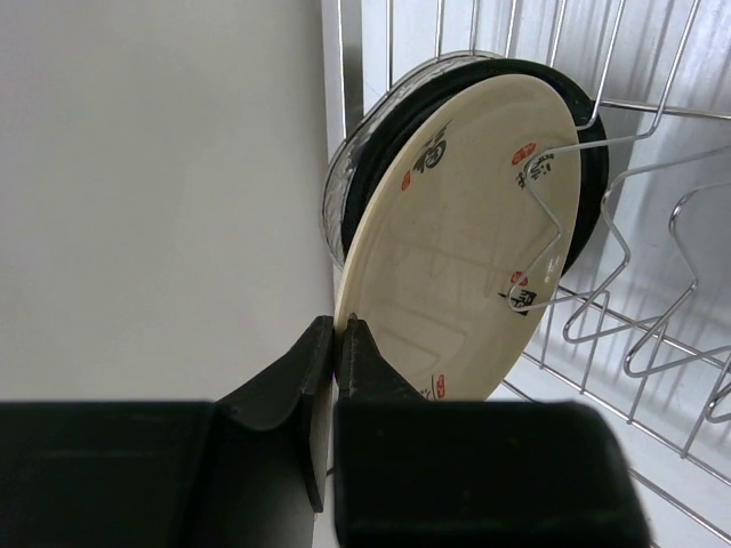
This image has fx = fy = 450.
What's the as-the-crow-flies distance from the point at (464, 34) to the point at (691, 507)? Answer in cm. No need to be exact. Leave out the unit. 33
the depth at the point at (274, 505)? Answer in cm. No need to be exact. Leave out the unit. 6
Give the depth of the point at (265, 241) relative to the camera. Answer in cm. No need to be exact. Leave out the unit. 51
